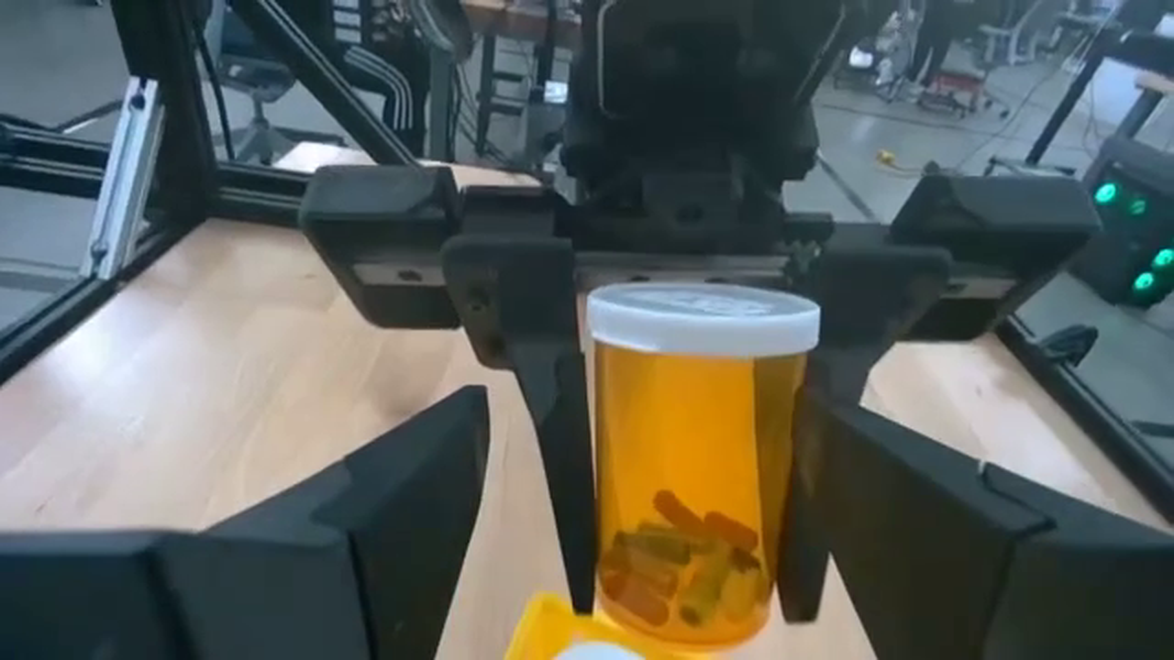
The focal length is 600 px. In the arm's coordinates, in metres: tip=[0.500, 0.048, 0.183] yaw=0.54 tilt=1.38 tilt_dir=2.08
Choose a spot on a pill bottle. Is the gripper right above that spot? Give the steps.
Pill bottle: at (703, 345)
Going straight down, the gripper lands at: (643, 430)
Error right in the picture: about 0.005 m
Error up in the picture: about -0.001 m
Picture right, in the arm's axes = (cos(yaw), sin(yaw)) = (cos(0.54), sin(0.54)) = (0.858, 0.514)
Picture up, in the arm's axes = (-sin(yaw), cos(yaw)) = (-0.514, 0.858)
Move = error right * picture right + error up * picture up = 0.005 * (0.858, 0.514) + (-0.001) * (-0.514, 0.858) = (0.005, 0.002) m
Goal = tip + move = (0.500, 0.048) + (0.005, 0.002) = (0.505, 0.050) m
Distance to move = sqrt(0.005^2 + 0.002^2) = 0.005 m
Lined up (within 0.02 m)? 0.005 < 0.02, so yes
